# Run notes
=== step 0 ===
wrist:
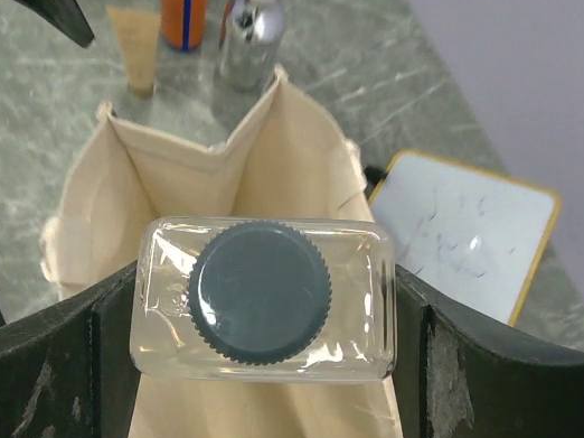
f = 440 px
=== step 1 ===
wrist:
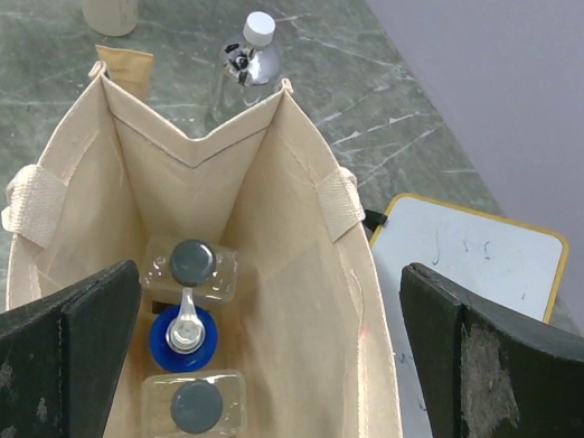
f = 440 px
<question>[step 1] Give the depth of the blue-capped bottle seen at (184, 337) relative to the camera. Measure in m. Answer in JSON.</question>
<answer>{"estimate_m": 0.318}</answer>
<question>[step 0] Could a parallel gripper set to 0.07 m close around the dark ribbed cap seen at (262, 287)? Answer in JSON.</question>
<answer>{"estimate": true}</answer>
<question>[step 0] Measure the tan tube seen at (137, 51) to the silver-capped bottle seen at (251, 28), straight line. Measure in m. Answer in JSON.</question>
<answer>{"estimate_m": 0.131}</answer>
